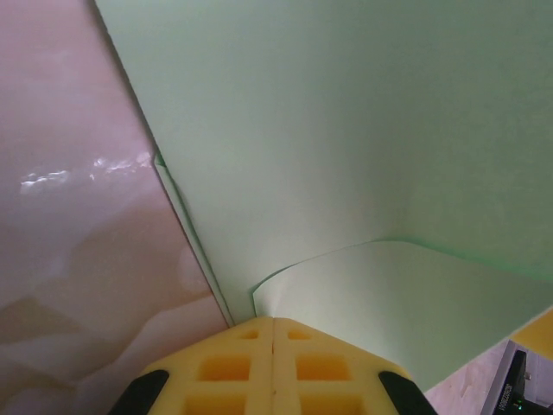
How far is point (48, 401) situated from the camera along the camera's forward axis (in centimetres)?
6.0

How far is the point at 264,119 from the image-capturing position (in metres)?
0.082

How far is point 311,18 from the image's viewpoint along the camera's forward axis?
3.18 inches

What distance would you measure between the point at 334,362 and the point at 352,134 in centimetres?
6.2

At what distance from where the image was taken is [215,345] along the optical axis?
2.91 inches

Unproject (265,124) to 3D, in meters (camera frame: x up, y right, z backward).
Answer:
(0.021, -0.001, -0.082)

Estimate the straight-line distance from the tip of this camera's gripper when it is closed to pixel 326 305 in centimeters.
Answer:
2.2

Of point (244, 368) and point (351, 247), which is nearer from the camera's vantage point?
point (244, 368)

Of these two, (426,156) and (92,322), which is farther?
(426,156)

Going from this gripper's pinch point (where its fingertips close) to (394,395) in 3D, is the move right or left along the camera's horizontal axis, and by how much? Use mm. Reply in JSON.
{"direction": "right", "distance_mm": 20}

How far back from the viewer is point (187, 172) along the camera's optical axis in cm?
7.3

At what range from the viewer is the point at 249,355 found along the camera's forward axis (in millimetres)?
70

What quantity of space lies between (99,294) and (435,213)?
0.301 ft

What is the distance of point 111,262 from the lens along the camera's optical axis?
0.066 meters

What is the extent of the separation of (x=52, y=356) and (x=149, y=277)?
0.021 m

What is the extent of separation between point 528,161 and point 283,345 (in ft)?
0.249

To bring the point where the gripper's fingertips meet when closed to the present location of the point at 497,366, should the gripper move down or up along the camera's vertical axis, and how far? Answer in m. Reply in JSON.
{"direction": "down", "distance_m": 0.135}

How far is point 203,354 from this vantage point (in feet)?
0.230

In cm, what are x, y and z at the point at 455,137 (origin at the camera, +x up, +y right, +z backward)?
(2.1, 5.2, -9.5)

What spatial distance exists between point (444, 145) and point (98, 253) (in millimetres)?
93

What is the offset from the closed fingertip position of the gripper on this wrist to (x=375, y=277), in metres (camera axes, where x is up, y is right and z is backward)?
(0.013, 0.033, -0.016)

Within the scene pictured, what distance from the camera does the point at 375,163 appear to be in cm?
10.5

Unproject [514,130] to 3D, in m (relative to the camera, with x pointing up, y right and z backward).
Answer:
(0.021, 0.063, -0.087)
